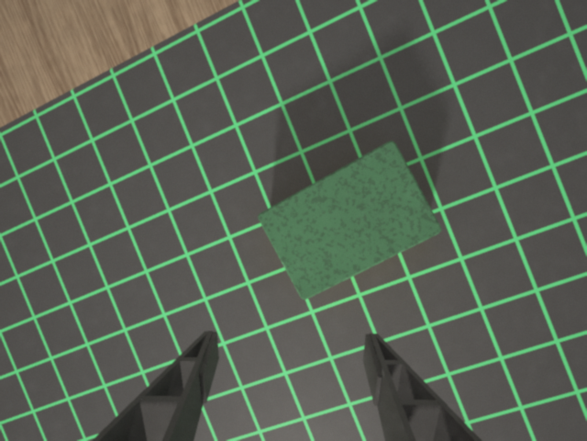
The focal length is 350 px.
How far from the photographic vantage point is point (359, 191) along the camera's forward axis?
209 millimetres

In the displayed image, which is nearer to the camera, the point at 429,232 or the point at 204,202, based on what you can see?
the point at 429,232

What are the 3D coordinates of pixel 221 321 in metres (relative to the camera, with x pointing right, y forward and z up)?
(-0.054, 0.265, -0.076)

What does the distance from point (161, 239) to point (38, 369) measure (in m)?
0.158

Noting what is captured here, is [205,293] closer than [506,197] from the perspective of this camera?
No

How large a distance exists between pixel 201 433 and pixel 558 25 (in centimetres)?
37.6

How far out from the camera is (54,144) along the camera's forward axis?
275 millimetres

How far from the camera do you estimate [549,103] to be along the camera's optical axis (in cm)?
22.2

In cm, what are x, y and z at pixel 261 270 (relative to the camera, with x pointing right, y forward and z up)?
(-2.3, 25.8, -3.7)

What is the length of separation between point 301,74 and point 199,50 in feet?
0.252

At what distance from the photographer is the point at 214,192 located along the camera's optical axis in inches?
10.20

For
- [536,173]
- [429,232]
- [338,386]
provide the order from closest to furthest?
[429,232], [536,173], [338,386]

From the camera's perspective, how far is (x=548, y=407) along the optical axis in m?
0.236

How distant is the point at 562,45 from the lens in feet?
0.719

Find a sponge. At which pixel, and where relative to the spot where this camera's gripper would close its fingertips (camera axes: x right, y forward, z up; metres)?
[349,220], offset (0.035, 0.072, 0.049)

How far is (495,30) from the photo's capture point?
0.224 m

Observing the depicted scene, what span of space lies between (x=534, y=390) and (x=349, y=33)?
27.0 centimetres

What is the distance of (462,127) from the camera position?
0.758 feet
